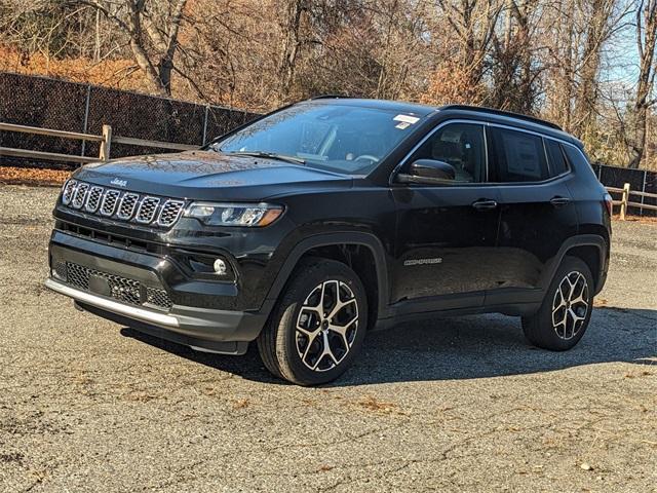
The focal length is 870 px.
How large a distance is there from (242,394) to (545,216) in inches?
124

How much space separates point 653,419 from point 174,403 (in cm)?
315

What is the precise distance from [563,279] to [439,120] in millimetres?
1957

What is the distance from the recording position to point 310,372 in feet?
17.6

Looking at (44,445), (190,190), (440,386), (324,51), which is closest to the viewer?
(44,445)

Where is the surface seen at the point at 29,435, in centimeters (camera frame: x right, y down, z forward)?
(-143, 90, 414)

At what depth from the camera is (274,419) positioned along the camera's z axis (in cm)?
477

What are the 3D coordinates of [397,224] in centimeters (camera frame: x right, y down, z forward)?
(46, -15, 574)

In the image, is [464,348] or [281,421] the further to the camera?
[464,348]

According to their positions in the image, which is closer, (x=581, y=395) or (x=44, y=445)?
(x=44, y=445)

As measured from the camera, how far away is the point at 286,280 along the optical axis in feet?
17.1

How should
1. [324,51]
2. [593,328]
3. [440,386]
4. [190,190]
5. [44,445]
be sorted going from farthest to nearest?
[324,51] → [593,328] → [440,386] → [190,190] → [44,445]

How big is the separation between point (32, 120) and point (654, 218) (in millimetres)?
23063

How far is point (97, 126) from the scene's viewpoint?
20.2m

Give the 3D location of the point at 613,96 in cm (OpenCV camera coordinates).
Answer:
(1271, -671, 3869)

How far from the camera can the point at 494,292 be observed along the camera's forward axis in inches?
262

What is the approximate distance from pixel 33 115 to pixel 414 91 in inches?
579

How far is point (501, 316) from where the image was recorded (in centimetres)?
891

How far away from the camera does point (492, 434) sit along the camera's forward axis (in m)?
4.99

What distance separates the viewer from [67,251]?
17.8 ft

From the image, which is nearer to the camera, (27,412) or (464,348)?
(27,412)

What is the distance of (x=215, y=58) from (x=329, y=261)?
22.4 meters

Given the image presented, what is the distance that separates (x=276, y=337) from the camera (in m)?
5.20
